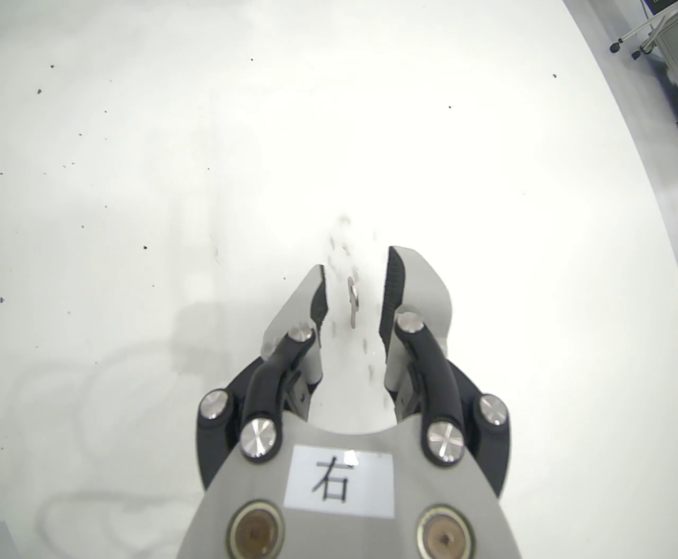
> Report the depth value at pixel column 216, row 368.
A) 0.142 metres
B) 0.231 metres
A
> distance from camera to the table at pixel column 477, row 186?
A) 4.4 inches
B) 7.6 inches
B
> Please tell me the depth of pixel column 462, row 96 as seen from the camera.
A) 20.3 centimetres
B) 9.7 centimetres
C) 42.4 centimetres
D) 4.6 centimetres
A
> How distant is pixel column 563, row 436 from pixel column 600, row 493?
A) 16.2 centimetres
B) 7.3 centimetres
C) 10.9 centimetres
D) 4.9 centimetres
B
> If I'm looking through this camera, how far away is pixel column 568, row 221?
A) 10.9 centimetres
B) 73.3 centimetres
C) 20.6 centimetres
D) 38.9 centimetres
C
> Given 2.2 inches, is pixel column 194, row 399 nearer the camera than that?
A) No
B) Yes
A
